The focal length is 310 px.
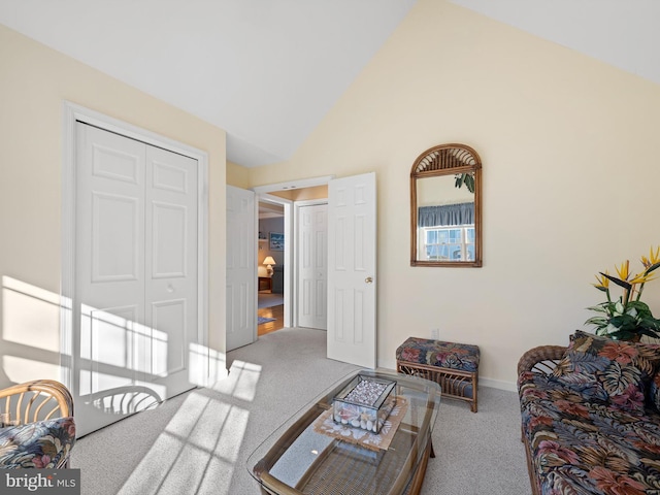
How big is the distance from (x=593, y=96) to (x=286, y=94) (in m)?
2.72

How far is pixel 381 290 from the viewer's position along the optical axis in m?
3.45

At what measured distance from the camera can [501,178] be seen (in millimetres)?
2877

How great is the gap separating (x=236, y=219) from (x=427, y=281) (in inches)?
100

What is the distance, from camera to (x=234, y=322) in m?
4.09

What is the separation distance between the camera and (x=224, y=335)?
3156mm

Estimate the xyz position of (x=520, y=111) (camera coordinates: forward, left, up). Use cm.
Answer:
(280, -170, 121)

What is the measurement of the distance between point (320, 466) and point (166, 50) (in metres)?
2.81

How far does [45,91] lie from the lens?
76.7 inches

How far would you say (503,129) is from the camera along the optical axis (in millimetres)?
2867

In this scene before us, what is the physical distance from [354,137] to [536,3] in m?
1.88

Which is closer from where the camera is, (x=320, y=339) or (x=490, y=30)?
(x=490, y=30)

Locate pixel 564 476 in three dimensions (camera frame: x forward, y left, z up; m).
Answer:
(1.12, -0.83, -0.82)

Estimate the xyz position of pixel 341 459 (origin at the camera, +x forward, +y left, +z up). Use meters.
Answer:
(1.37, -0.05, -0.93)

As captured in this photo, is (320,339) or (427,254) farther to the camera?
(320,339)

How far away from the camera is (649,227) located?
2404 millimetres

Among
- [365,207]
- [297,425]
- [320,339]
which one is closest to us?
[297,425]

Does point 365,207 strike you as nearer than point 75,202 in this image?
No

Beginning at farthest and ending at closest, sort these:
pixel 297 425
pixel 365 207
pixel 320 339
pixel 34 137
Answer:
pixel 320 339
pixel 365 207
pixel 34 137
pixel 297 425

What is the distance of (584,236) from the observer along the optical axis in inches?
102

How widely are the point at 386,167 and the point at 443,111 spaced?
77 cm

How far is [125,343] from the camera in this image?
235cm

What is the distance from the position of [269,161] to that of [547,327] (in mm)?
3552
